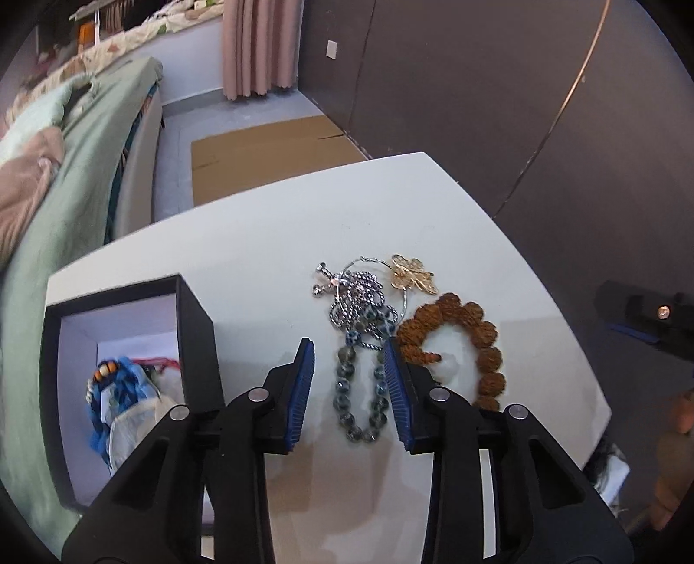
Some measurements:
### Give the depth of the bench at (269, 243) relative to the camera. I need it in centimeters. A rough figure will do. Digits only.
19

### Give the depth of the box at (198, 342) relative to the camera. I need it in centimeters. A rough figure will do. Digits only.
11

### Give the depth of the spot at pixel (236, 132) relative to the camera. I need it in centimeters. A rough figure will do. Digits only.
103

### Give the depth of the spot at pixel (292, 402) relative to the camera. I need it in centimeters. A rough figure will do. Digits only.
8

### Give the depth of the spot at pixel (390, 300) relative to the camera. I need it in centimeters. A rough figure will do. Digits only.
18

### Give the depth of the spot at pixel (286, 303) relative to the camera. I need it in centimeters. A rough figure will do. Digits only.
17

